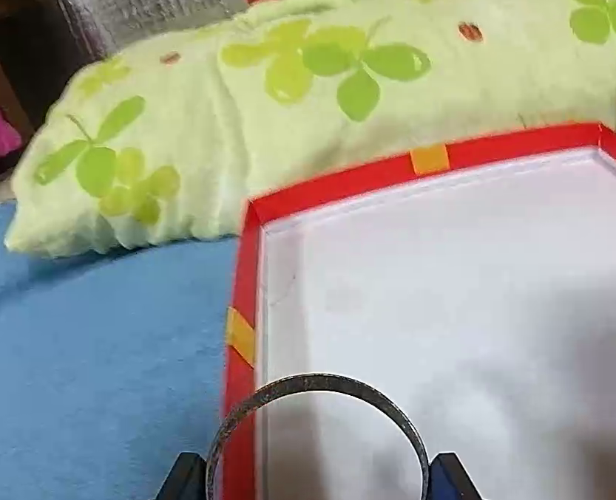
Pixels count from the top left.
> The point at <53, 264>: less than 98 cm from camera? (yes/no)
yes
> the point at <229, 322> vs the point at <495, 159>, which is further away
the point at <495, 159>
> which is nearer, the point at <358, 404> or the point at <336, 497>
the point at <336, 497>
> what is distance between the point at <354, 121> and the point at <336, 497>
24.7 cm
> From the camera, how far is the point at <299, 491>?
15.8 cm
> What distance separates the point at <354, 121> from the camera?
31.4 cm
> Tell me how far it is between the point at <358, 404> and the point at <229, 322>.
7.0 cm
